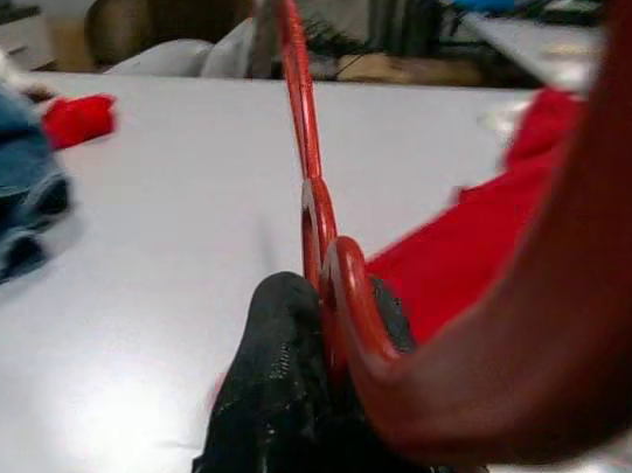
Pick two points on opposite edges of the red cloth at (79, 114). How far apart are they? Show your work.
True span ≈ 5.1 cm
Edge pixels: (78, 99), (82, 142)
Apparent span = √((82 - 78)² + (142 - 99)²) = 43 px
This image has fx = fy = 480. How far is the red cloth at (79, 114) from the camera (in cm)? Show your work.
Distance = focal length × true span / apparent span = 480 × 5.1 / 43 = 56.9 cm
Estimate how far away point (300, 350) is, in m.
0.068
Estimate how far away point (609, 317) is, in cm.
4.1
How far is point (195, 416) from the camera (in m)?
0.250
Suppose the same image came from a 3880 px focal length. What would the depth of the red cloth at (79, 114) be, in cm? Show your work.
Distance = focal length × true span / apparent span = 3880 × 5.1 / 43 = 460.2 cm
